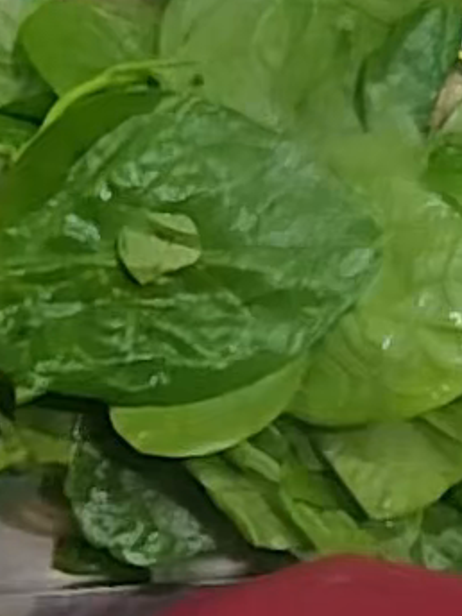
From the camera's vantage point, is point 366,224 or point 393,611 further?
point 366,224

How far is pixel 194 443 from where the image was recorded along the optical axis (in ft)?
1.271

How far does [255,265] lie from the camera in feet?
1.303

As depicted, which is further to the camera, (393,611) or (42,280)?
(42,280)

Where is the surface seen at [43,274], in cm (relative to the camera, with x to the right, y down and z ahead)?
(-6.6, -1.2, 38.8)

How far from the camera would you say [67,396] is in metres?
0.389

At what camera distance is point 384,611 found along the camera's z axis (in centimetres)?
26.6

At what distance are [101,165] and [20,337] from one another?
0.221 ft

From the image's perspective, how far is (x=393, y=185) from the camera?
15.81 inches

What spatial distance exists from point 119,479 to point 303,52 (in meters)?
0.175

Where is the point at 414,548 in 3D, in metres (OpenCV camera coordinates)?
(0.074, 0.096, 0.451)

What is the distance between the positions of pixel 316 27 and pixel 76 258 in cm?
12.3

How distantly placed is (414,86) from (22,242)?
17.4 cm

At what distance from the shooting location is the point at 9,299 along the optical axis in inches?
15.40

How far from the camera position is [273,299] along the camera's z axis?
15.70 inches

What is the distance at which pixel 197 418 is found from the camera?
15.37 inches

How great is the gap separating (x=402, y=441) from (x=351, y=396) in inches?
1.80

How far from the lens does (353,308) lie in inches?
15.54

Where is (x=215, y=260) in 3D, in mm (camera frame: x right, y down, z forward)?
(-5, -17, 397)

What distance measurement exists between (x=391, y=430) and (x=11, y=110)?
191mm

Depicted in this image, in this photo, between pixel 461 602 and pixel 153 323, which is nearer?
pixel 461 602
